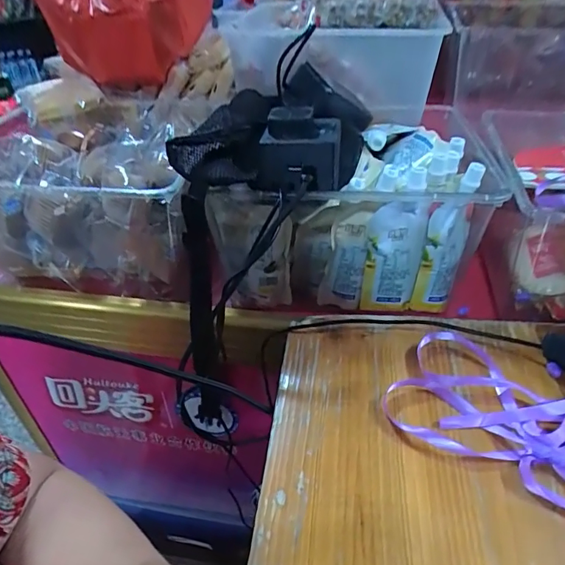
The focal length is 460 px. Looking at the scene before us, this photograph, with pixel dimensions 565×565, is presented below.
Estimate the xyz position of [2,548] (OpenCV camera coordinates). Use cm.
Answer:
(-16.1, 15.3, 24.0)

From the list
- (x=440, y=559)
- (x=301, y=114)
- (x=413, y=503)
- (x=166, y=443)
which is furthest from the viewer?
(x=166, y=443)

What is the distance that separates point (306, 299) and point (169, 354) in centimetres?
18.1

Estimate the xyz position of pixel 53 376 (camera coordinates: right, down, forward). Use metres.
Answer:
(-0.319, 0.137, 0.633)

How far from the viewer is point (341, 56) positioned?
707mm

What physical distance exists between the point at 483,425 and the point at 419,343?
94 mm

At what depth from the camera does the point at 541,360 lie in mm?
388

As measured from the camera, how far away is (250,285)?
516 millimetres

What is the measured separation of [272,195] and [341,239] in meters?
0.086

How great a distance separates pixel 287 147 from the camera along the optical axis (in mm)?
458

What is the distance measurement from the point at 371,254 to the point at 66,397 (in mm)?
482

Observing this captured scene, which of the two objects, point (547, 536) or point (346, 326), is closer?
point (547, 536)

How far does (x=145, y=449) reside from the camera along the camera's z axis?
68.5 cm

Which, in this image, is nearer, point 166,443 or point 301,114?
point 301,114

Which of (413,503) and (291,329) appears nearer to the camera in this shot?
(413,503)

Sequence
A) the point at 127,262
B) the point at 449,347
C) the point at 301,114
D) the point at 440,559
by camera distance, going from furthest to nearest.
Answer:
the point at 127,262
the point at 301,114
the point at 449,347
the point at 440,559

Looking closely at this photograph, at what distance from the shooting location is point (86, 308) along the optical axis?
21.31 inches

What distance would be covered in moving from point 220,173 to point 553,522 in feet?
1.283

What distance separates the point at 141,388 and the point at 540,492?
0.482m

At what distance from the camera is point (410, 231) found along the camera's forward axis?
1.592ft

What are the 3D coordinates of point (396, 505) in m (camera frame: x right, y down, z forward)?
(0.074, 0.146, 0.278)

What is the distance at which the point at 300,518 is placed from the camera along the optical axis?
274 millimetres

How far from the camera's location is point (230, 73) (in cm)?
73.5
